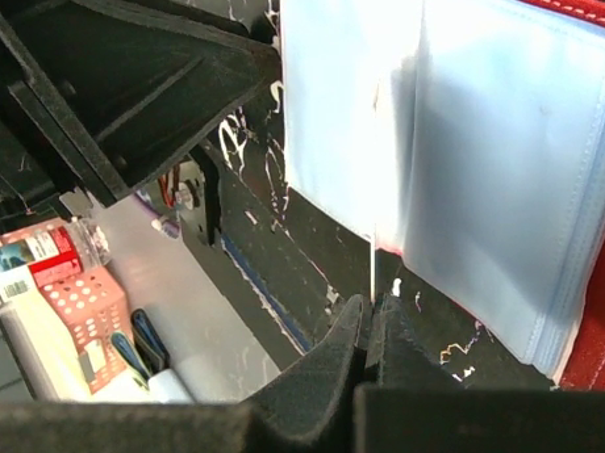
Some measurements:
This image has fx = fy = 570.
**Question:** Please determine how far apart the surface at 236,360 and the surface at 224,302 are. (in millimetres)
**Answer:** 62

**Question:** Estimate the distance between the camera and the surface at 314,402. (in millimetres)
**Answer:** 78

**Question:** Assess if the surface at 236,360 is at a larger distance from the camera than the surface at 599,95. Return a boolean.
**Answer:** True

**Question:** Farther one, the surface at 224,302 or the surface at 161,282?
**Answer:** surface at 161,282

